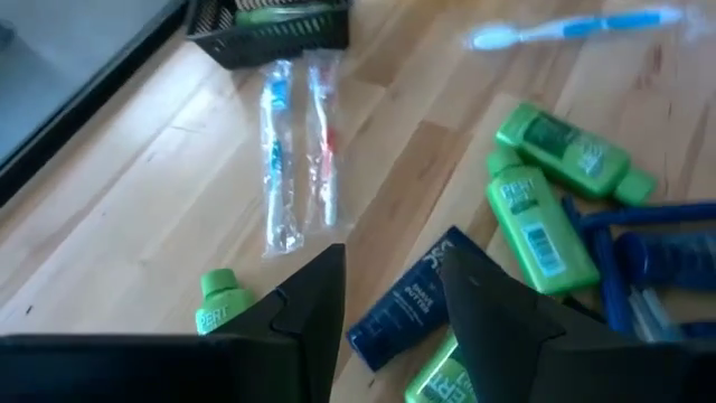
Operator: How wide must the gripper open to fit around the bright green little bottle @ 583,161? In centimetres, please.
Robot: I'd put it at 3.8 centimetres.
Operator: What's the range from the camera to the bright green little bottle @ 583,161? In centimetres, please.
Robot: About 22.9 centimetres.
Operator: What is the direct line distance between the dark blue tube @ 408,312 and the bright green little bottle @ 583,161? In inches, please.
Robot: ~5.8 inches
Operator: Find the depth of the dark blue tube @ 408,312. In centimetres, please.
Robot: The depth is 20.8 centimetres.
